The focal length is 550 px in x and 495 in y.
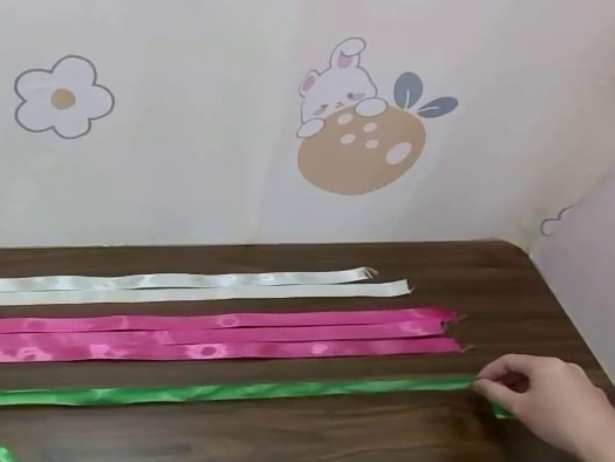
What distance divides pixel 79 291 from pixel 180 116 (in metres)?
0.240

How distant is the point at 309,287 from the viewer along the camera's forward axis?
0.660m

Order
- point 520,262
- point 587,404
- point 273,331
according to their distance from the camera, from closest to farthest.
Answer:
1. point 587,404
2. point 273,331
3. point 520,262

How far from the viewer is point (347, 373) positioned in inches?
23.76

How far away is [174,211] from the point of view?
2.020 ft

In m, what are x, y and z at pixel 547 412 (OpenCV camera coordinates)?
(0.198, 0.173, 0.519)

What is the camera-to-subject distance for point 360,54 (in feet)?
1.772

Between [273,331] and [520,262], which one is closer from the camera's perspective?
[273,331]

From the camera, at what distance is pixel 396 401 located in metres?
0.600

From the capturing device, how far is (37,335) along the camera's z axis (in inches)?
20.54

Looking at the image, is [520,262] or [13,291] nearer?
[13,291]

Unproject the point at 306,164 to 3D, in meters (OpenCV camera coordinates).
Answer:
(-0.003, -0.080, 0.625)

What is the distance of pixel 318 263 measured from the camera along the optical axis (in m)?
0.712

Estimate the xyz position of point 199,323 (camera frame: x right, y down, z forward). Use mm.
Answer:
(-115, 113, 587)

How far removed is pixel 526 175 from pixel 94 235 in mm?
496

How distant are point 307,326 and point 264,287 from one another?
7.0cm

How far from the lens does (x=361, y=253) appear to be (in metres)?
0.738

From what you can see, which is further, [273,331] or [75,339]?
[273,331]

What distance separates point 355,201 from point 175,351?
11.17 inches

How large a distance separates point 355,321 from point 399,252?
164 millimetres

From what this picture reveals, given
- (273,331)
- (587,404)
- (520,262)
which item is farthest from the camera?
(520,262)

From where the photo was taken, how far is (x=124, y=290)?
1.933ft

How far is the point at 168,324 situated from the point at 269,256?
0.564ft
